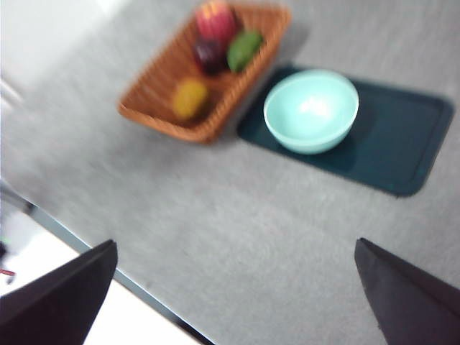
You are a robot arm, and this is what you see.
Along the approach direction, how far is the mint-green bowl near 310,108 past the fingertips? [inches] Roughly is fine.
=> 14
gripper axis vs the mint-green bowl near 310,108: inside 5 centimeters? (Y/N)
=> N
